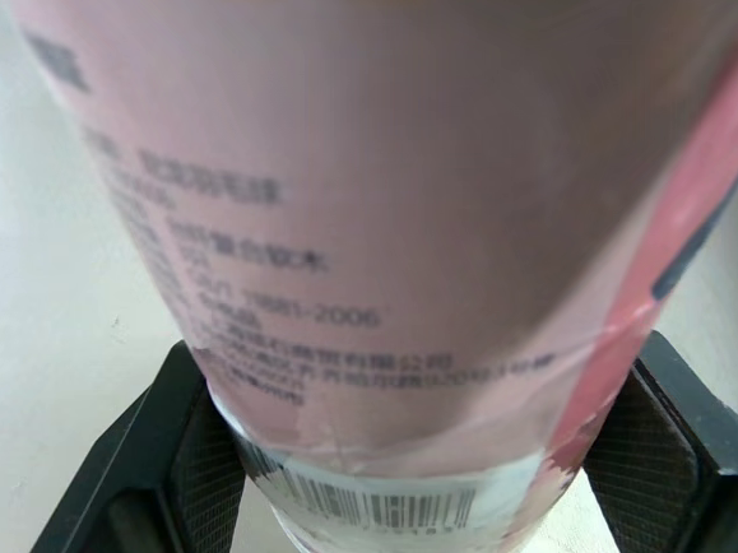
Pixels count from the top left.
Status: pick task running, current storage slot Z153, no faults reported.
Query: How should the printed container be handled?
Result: Grip it evenly around its sides without squeezing hard enough to dent it.
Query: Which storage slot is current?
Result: Slot Z153
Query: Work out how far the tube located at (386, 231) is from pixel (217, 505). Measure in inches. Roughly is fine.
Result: 2
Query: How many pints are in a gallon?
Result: There are 8 pints in a gallon.
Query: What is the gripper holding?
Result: A pink cylindrical container
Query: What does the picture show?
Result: A pink cylindrical container with Chinese text and a barcode sits between two black gripper fingers over a pale surface.
